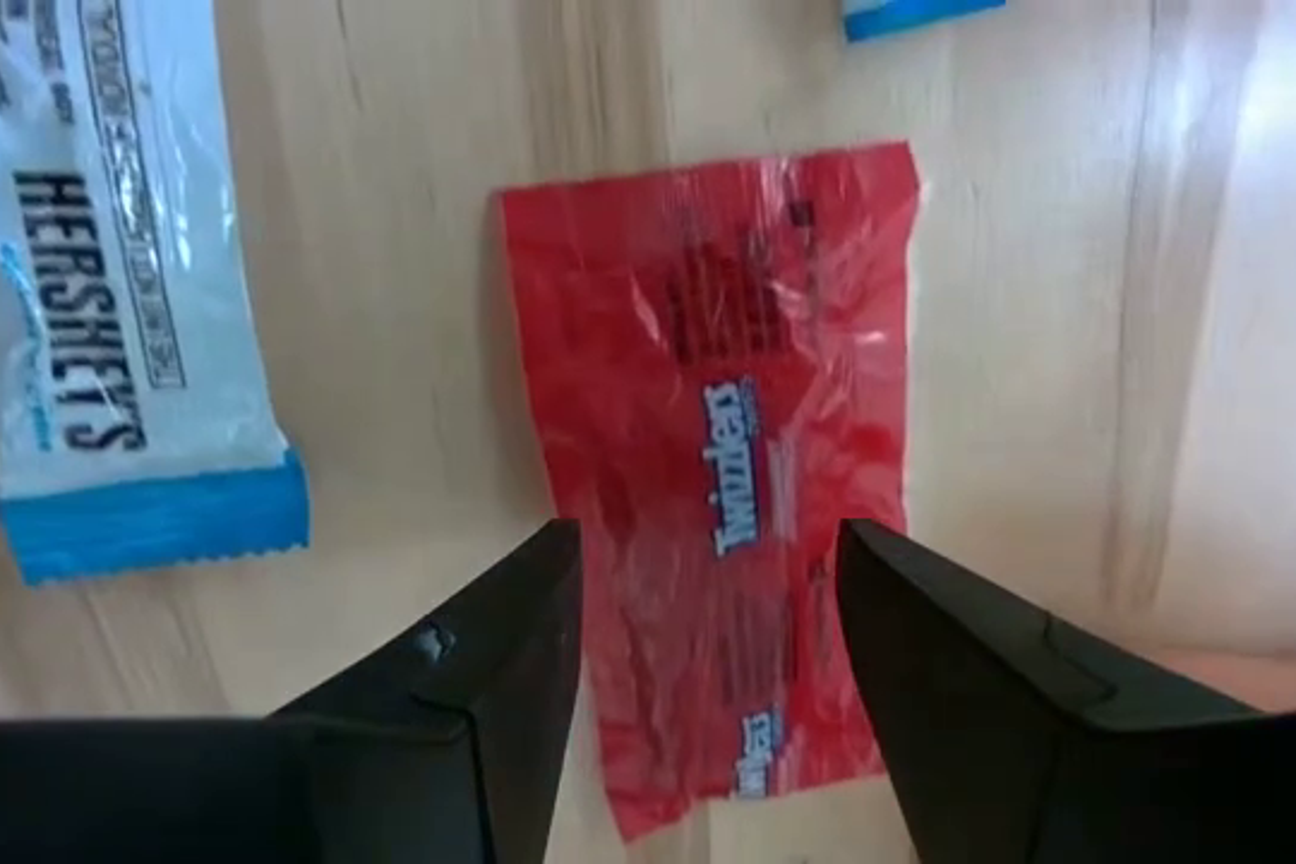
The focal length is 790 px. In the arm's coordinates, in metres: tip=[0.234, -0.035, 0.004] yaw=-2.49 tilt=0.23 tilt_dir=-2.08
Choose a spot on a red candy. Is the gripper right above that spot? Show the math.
Red candy: at (721, 457)
Where the gripper would land: (709, 530)
Error right in the image ≈ 0.003 m
Error up in the image ≈ 0.012 m
Image right, in the arm's axes = (cos(yaw), sin(yaw)) = (cos(-2.49), sin(-2.49)) = (-0.795, -0.606)
Image up, in the arm's axes = (-sin(yaw), cos(yaw)) = (0.606, -0.795)
Move = error right * image right + error up * image up = 0.003 * (-0.795, -0.606) + 0.012 * (0.606, -0.795) = (0.005, -0.011) m
Goal = tip + move = (0.234, -0.035) + (0.005, -0.011) = (0.239, -0.046) m
Length of the move = sqrt(0.005^2 + (-0.011)^2) = 0.012 m
Lined up (within 0.02 m)? 0.012 < 0.02, so yes
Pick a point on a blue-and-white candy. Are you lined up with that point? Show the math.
Blue-and-white candy: at (99, 265)
Where the gripper would land: (709, 530)
Error right in the image ≈ -0.072 m
Error up in the image ≈ 0.041 m
Image right, in the arm's axes = (cos(yaw), sin(yaw)) = (cos(-2.49), sin(-2.49)) = (-0.795, -0.606)
Image up, in the arm's axes = (-sin(yaw), cos(yaw)) = (0.606, -0.795)
Move = error right * image right + error up * image up = -0.072 * (-0.795, -0.606) + 0.041 * (0.606, -0.795) = (0.082, 0.011) m
Goal = tip + move = (0.234, -0.035) + (0.082, 0.011) = (0.316, -0.024) m
Length of the move = sqrt(0.082^2 + 0.011^2) = 0.083 m
Lined up (within 0.02 m)? 0.083 >= 0.02, so no
